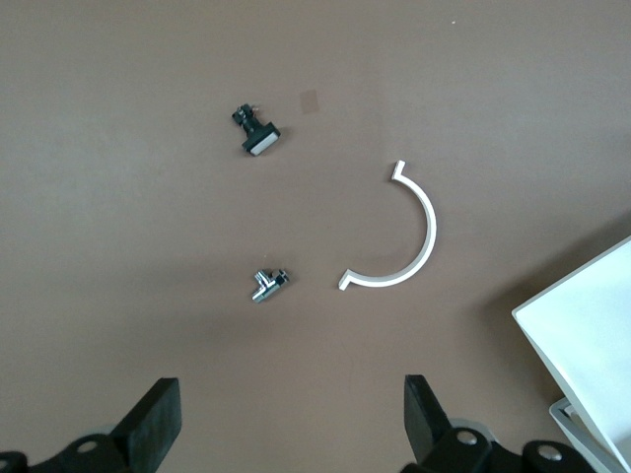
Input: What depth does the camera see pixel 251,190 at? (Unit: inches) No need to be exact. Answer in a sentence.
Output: Looking through the camera, pixel 251,190 is about 21 inches away.
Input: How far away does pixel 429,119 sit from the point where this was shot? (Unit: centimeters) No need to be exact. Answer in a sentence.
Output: Measured from the camera, pixel 429,119 is 51 centimeters away.
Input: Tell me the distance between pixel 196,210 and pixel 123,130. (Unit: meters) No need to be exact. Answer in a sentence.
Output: The distance from pixel 196,210 to pixel 123,130 is 0.15 meters.
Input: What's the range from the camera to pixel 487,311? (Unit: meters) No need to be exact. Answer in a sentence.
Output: Pixel 487,311 sits 0.55 meters from the camera.
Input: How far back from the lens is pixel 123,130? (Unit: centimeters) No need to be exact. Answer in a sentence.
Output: The camera sees pixel 123,130 at a depth of 54 centimeters.
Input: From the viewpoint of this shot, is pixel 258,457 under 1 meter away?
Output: yes
